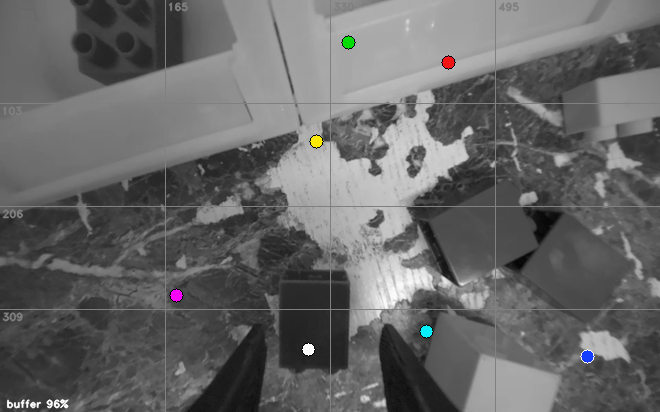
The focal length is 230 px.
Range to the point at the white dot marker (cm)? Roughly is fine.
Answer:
10 cm
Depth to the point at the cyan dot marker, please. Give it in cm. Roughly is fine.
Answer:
12 cm
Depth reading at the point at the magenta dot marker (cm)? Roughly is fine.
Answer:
12 cm
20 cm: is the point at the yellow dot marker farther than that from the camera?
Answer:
no
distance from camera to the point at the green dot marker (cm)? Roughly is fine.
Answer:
7 cm
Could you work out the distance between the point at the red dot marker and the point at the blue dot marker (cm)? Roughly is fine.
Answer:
16 cm
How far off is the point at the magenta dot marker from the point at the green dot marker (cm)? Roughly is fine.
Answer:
13 cm
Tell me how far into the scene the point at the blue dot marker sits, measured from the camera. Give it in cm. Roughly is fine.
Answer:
12 cm
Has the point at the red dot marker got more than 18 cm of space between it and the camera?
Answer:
no
